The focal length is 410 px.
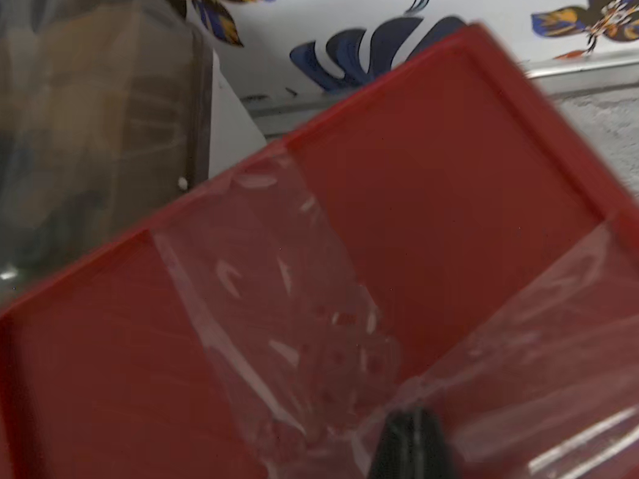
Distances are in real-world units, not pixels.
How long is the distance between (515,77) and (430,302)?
7.3 centimetres

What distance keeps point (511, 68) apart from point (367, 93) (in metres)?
0.049

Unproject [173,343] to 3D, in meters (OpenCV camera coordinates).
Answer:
(-0.041, 0.028, 0.140)

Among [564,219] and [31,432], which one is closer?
[564,219]

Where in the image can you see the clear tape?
[282,269]

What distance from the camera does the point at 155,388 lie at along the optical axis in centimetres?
13.8

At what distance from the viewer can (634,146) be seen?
306 mm

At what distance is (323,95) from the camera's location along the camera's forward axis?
1.346ft

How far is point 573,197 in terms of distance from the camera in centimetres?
10.7

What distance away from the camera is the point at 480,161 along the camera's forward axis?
12.0 cm

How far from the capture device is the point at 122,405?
14.0 centimetres

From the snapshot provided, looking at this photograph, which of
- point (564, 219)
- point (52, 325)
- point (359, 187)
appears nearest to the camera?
point (564, 219)

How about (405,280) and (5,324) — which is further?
(5,324)

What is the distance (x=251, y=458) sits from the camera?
0.126 m

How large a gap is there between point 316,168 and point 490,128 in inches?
2.31

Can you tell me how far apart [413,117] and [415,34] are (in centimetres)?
23.9

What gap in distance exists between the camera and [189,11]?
336 millimetres

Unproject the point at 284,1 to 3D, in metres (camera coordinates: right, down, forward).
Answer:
(-0.025, -0.172, 0.319)
